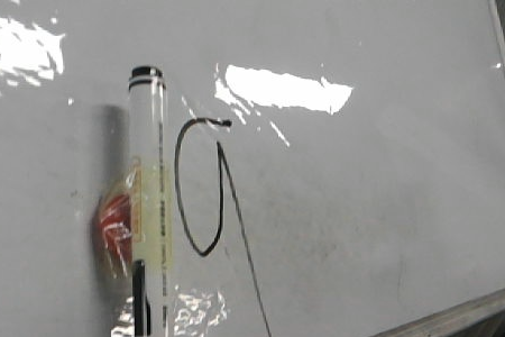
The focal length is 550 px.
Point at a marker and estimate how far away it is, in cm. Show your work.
Position in the image: (148, 180)
Edge pixels: (132, 242), (171, 241)
Apparent size = √((171 − 132)² + (242 − 241)²) = 39 px
Physical size ≈ 1.6 cm
Depth = focal length × physical size / apparent size = 550 × 1.6 / 39 = 22.6 cm
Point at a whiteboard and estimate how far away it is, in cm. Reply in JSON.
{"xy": [383, 182], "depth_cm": 39.4}
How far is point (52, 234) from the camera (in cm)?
20.5
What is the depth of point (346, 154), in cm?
36.5
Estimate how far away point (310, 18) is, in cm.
35.9
